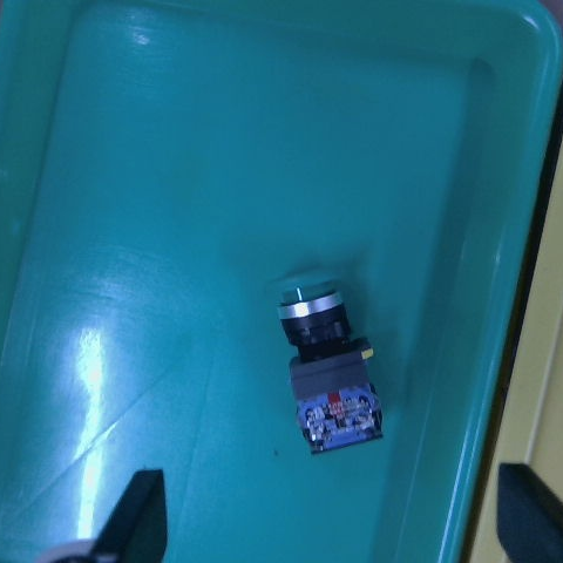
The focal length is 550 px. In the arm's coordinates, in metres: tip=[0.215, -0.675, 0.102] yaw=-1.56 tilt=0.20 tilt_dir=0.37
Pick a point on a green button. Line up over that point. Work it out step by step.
Green button: at (325, 364)
Where the gripper would land: (328, 431)
Offset right in the image ≈ 0.000 m
Offset up in the image ≈ 0.028 m
Image right, in the arm's axes = (cos(yaw), sin(yaw)) = (cos(-1.56), sin(-1.56)) = (0.011, -1.000)
Image up, in the arm's axes = (-sin(yaw), cos(yaw)) = (1.000, 0.011)
Move = offset right · image right + offset up · image up = 0.000 · (0.011, -1.000) + 0.028 · (1.000, 0.011) = (0.028, 0.000) m
Target = tip + move = (0.215, -0.675) + (0.028, 0.000) = (0.243, -0.675) m
Length of the move = √(0.028² + 0.000²) = 0.028 m
Lined up to begin with (within 0.02 m)? 0.028 ≥ 0.02, so no
